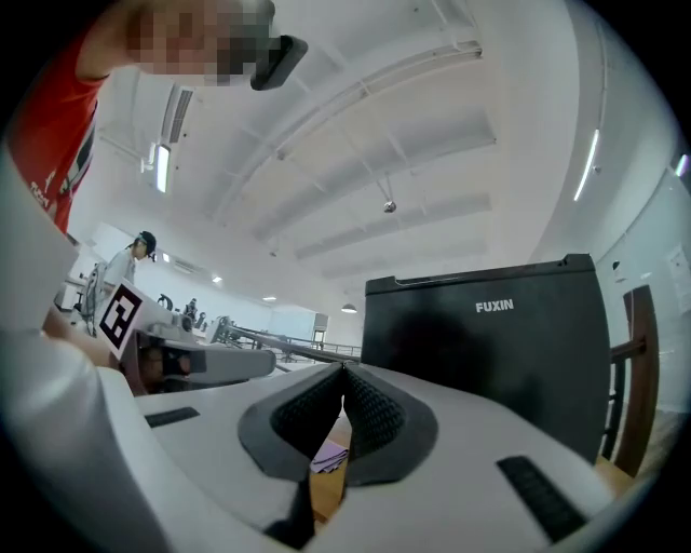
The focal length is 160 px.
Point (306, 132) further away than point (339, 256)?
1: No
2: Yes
1
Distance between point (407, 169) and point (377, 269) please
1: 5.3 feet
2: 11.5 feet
2
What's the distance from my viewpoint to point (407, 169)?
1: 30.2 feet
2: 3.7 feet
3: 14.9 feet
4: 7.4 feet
4
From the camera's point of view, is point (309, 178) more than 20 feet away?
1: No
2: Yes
1
